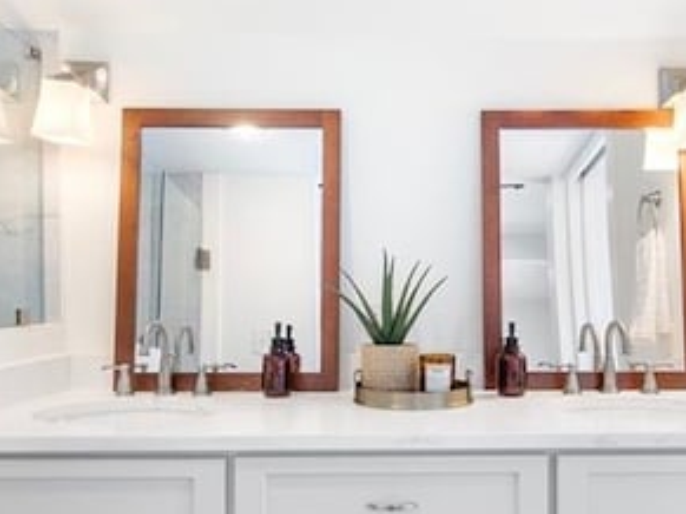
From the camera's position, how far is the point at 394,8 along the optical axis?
2168 mm

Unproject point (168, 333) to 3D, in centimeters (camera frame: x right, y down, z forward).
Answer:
(-48, 21, 222)

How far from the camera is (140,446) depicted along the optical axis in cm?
154

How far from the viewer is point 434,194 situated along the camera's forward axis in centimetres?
226

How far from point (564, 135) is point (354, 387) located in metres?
0.93

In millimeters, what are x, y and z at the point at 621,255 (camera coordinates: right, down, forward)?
(777, -3, 2169)

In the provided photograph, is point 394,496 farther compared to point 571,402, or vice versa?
point 571,402

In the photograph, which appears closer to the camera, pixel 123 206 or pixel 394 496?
pixel 394 496

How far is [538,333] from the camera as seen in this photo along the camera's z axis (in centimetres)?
219

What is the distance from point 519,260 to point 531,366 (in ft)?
0.98

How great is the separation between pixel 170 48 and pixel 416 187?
2.62ft

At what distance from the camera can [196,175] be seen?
227 centimetres

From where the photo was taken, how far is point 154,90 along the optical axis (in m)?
2.31

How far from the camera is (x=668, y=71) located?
222 cm

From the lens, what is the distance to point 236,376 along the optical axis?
2.21 m

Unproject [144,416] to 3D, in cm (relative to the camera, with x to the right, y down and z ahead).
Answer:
(-49, 40, 202)

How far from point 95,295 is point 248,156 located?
584mm

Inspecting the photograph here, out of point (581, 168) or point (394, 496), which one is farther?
point (581, 168)

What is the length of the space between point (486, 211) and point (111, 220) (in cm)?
106

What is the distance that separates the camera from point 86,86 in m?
2.26

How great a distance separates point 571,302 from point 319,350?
72 cm
